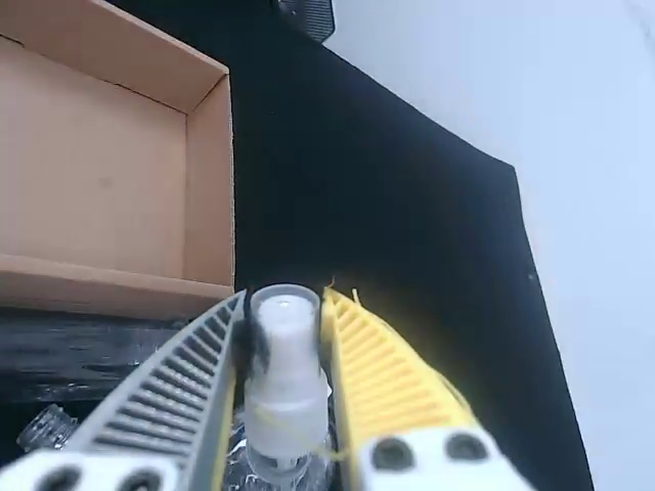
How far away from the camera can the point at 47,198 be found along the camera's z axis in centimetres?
25.0

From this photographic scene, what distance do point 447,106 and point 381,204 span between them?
1.442ft

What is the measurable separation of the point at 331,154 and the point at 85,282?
27.6 centimetres

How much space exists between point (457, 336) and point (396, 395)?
0.401m

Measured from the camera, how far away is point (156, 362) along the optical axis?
0.096 m

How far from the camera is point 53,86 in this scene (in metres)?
0.273

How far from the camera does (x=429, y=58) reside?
0.860m

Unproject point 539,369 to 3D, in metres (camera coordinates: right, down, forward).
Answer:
(0.267, 0.153, 0.554)

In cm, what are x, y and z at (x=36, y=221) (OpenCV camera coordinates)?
(-14.5, -1.0, 24.2)

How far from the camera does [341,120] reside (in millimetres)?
465

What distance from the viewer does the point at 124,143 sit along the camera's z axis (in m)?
0.293

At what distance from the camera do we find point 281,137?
396 millimetres

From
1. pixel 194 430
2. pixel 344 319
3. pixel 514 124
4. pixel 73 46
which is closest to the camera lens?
pixel 194 430

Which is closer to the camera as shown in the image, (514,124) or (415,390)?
(415,390)

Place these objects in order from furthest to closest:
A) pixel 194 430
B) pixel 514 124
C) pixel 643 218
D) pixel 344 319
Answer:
pixel 514 124, pixel 643 218, pixel 344 319, pixel 194 430

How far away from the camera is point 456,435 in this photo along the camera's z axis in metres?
0.079

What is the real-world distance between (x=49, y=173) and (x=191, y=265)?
0.301 ft

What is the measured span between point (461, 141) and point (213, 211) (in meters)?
0.462

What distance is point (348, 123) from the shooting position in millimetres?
472

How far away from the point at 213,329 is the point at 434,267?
1.308ft

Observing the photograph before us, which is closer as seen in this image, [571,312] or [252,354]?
[252,354]

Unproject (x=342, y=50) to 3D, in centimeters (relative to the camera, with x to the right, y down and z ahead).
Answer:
(6.1, -42.6, 104.1)
